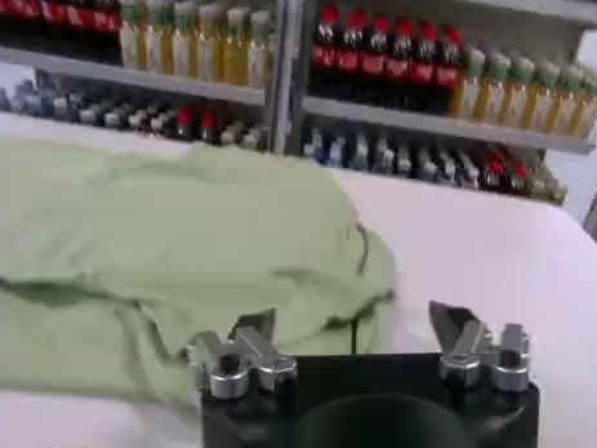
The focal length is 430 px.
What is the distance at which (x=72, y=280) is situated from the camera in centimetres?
33.0

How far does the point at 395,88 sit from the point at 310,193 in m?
0.87

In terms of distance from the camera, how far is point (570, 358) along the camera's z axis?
0.30 m

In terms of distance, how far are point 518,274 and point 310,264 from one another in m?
0.21

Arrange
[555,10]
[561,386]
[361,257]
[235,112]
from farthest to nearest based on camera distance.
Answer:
[235,112]
[555,10]
[361,257]
[561,386]

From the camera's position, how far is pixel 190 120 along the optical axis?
1.38 meters

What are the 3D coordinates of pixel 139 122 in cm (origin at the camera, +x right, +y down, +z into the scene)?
(-48.6, -31.4, 138.0)

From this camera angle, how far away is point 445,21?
1.38 m

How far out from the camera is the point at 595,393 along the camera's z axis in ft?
0.90

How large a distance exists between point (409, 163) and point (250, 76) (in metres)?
0.54

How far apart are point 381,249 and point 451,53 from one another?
1.00 m

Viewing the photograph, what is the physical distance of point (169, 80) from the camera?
127.4 cm

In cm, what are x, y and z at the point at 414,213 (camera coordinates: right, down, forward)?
(13.8, -1.2, 49.7)

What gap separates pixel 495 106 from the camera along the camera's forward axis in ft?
3.94

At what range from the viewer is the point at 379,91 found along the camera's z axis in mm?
1257

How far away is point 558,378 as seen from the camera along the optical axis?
11.14 inches

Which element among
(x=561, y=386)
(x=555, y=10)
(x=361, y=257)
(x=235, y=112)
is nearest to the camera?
(x=561, y=386)

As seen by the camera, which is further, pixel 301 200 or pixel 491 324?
pixel 301 200

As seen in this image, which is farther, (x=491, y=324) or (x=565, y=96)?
(x=565, y=96)

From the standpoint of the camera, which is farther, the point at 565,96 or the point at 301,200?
the point at 565,96

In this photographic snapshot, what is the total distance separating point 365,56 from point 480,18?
0.49m

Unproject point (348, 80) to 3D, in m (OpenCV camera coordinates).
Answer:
(0.150, -0.422, 1.254)

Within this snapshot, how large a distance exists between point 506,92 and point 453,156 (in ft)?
0.93
